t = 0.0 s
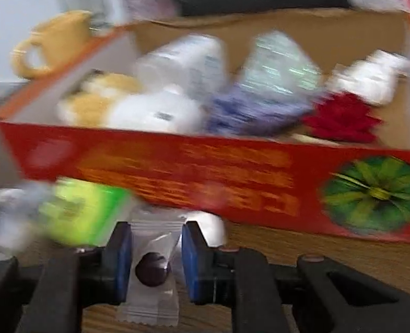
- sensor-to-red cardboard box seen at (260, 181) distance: 0.217 m
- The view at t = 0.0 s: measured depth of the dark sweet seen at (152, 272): 0.127 m
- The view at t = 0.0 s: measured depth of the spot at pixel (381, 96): 0.313 m
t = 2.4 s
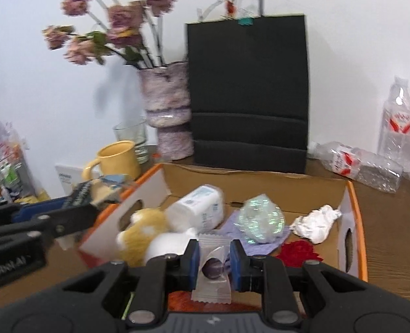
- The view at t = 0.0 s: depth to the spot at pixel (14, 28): 0.921 m
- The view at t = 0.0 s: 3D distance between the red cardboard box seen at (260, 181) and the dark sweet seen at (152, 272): 0.107 m
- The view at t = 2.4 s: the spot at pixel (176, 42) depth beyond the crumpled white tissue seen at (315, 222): 0.280 m
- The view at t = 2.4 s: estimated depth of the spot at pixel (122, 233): 0.296 m
